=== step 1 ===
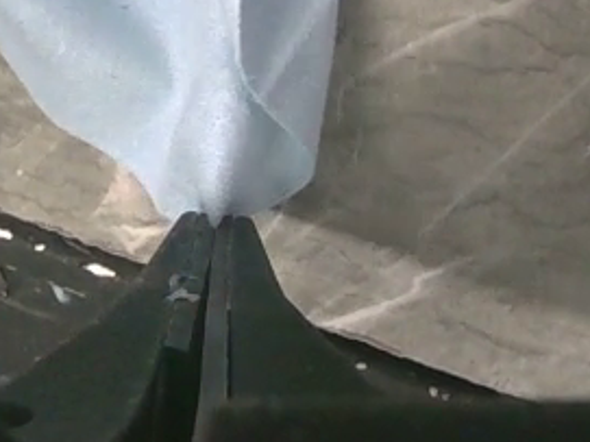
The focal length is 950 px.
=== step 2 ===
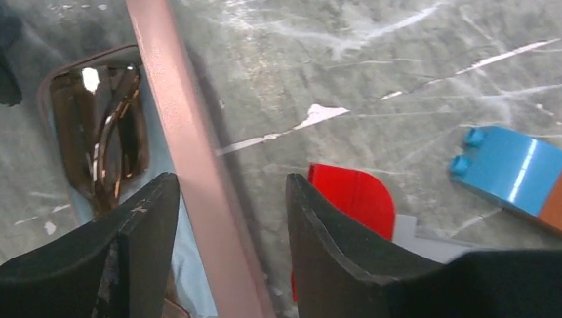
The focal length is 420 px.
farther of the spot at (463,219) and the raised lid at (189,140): the spot at (463,219)
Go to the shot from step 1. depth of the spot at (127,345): 9.1 cm
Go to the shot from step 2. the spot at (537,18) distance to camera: 22.7 cm
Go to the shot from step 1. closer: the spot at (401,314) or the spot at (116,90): the spot at (116,90)
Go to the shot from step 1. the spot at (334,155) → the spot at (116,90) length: 3.6 cm
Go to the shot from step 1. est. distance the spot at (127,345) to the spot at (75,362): 0.6 cm
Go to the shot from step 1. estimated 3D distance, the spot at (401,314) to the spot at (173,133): 5.4 cm
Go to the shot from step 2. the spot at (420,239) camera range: 20.2 cm
